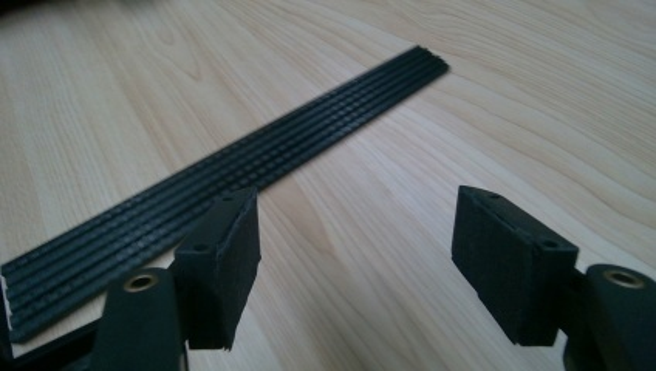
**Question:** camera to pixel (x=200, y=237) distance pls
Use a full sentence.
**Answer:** Pixel (x=200, y=237) sits 0.072 m from the camera.

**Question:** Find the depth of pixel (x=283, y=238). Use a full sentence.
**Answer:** The camera depth at pixel (x=283, y=238) is 0.146 m.

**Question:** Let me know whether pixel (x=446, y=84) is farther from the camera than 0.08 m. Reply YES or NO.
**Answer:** YES

